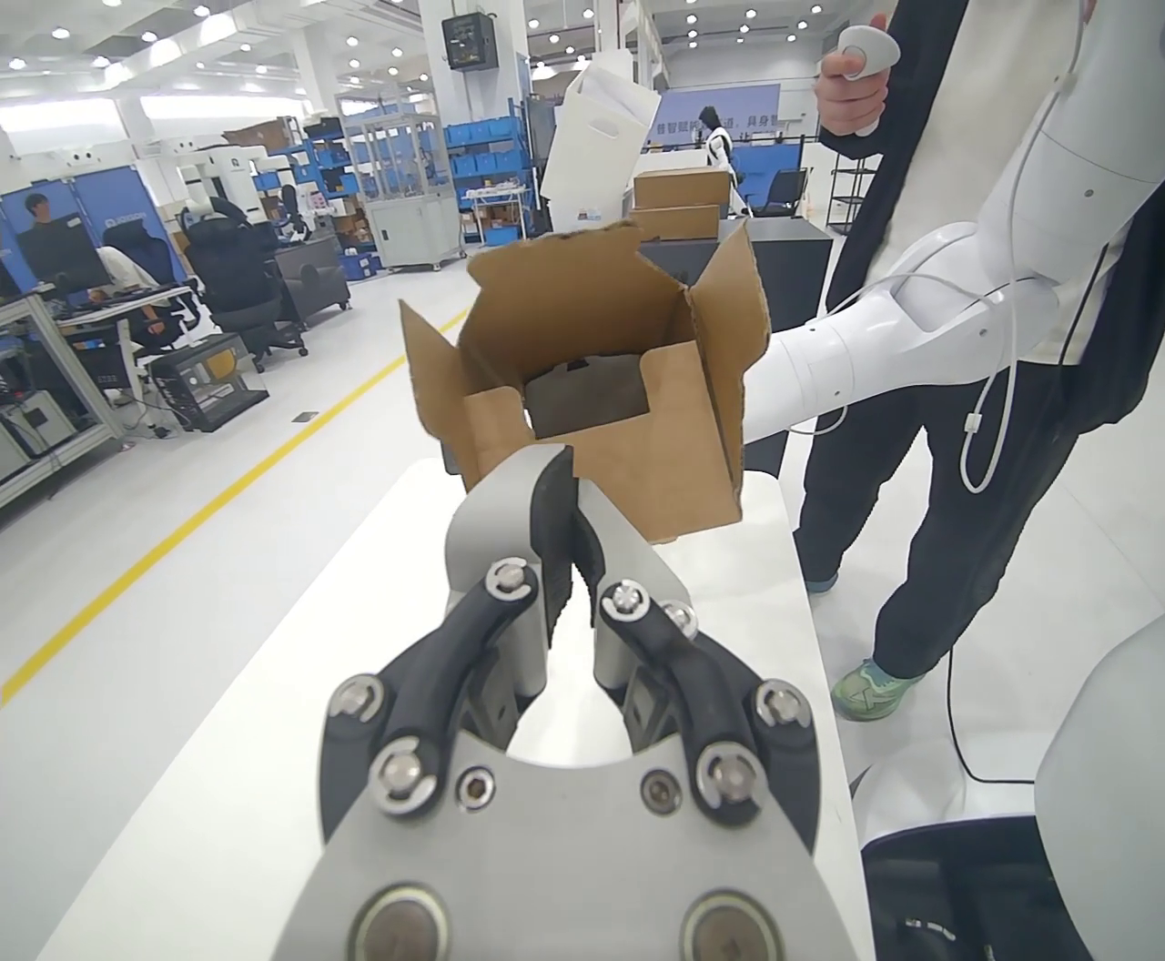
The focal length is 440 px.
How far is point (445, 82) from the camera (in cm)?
545.8
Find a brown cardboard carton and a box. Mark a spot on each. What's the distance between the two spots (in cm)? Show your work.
Brown cardboard carton: pixel (657, 188), depth ≈ 97.1 cm
Box: pixel (689, 435), depth ≈ 15.0 cm
Offset across the image ≈ 68.0 cm
Depth offset = 97.1 − 15.0 = 82.1 cm
Total distance = √(offset across the image² + depth offset²) = √(68.0² + 82.1²) = 106.6 cm
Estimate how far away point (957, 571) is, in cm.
76.4
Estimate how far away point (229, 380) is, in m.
2.56
